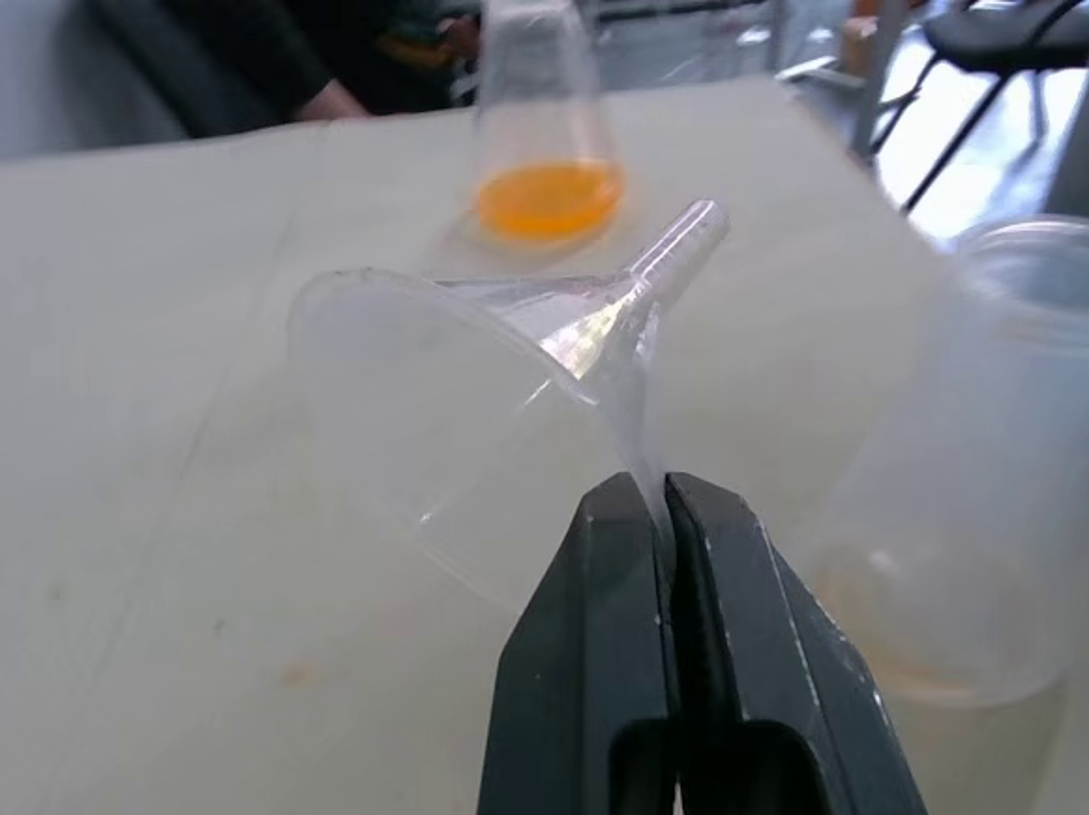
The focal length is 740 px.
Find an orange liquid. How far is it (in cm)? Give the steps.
Position in the image: (510, 207)
Edges: (477, 200), (619, 200)
Size in pixels = 619 - 477 = 142 px
Actual size: about 8.8 cm
Distance from the camera = focal length * actual size / size in pixels = 740 * 8.8 / 142 = 45.9 cm
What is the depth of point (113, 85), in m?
0.856
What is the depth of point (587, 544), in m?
0.074
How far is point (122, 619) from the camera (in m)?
0.256
